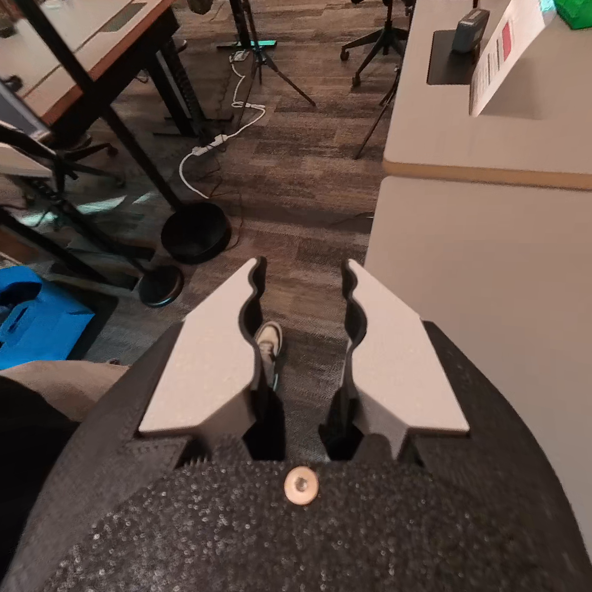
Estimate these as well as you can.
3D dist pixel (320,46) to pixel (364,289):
309.0 centimeters
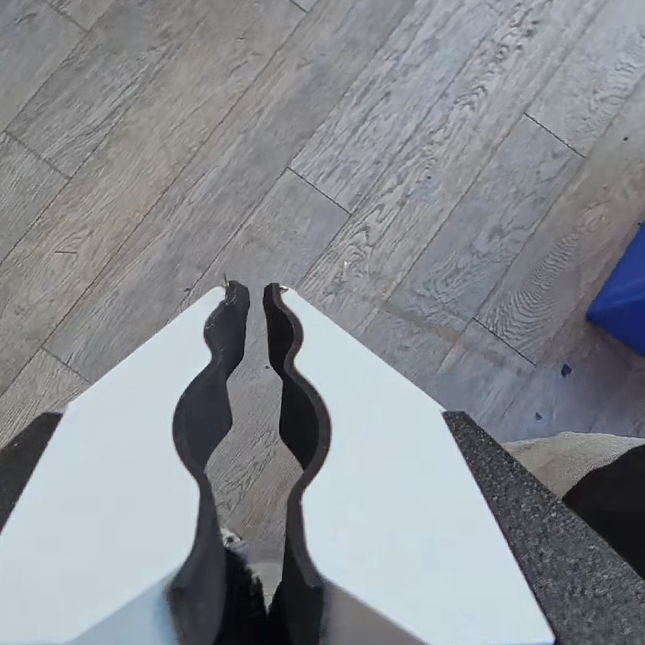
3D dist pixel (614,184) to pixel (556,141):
15.7 centimeters
